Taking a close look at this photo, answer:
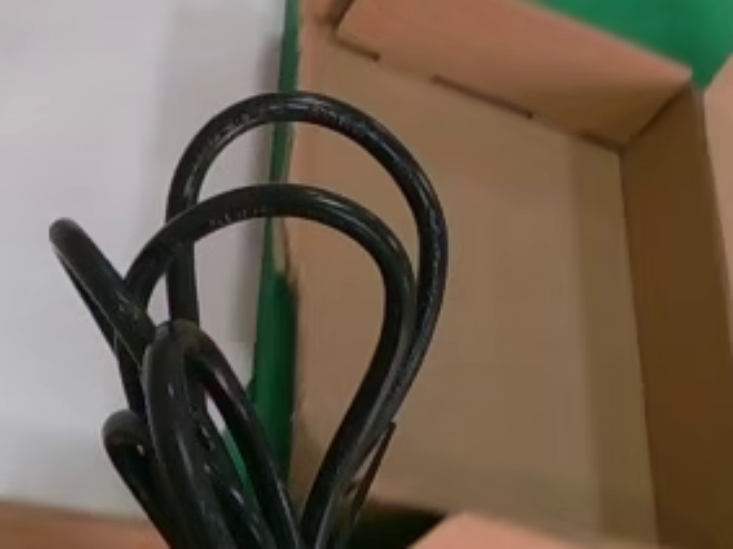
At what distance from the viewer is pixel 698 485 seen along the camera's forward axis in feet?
1.469

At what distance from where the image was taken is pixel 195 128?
431 mm

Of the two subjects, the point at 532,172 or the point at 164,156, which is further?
the point at 532,172

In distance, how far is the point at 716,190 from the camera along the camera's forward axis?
490 millimetres

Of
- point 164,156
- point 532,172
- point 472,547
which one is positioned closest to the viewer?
point 472,547

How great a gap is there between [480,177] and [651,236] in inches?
3.51

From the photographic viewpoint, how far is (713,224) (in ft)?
1.586

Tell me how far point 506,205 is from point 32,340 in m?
0.236

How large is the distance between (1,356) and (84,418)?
3.7cm

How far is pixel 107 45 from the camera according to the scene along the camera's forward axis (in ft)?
1.398

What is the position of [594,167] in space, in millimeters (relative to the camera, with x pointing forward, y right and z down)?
(534, 113, -54)

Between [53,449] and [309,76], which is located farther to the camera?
[309,76]

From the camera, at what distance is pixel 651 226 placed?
51.3 cm

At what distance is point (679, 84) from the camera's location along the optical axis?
516 mm

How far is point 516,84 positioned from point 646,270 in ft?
0.357

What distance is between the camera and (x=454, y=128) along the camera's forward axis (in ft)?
1.631

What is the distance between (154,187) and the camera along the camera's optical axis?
0.410m

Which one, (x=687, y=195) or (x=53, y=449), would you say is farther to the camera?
(x=687, y=195)

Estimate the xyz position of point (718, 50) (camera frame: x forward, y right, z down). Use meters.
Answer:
(0.622, 0.202, -0.131)

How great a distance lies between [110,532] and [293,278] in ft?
0.374

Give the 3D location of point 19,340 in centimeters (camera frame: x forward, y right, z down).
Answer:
(35.6, -12.6, 2.4)

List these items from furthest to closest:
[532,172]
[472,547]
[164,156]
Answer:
[532,172]
[164,156]
[472,547]

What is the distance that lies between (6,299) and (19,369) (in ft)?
0.090
